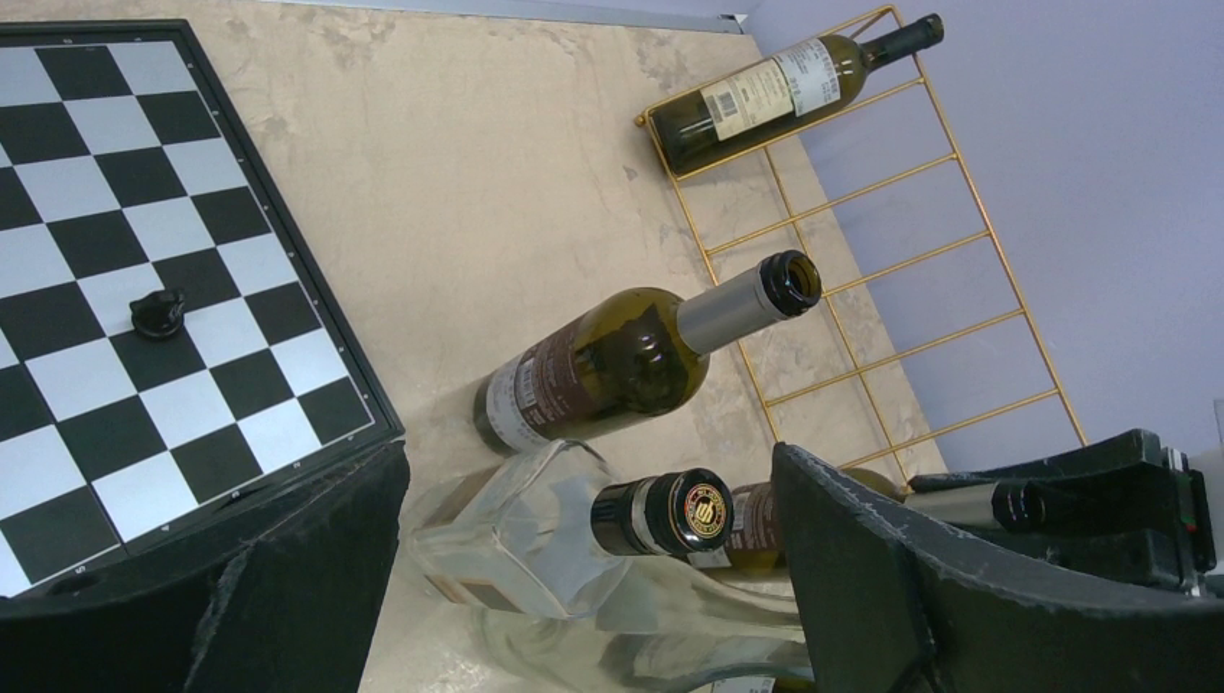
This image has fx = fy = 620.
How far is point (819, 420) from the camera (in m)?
0.71
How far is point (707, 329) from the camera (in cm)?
29.8
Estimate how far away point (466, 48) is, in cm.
57.2
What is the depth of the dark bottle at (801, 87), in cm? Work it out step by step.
Actual size ≈ 7.6 cm
Endpoints: (785, 49), (816, 121)
Size in pixels = √((816 - 785)² + (121 - 49)²) = 78 px
Depth = focal length · actual size / size in pixels = 620 · 7.6 / 78 = 60.4 cm
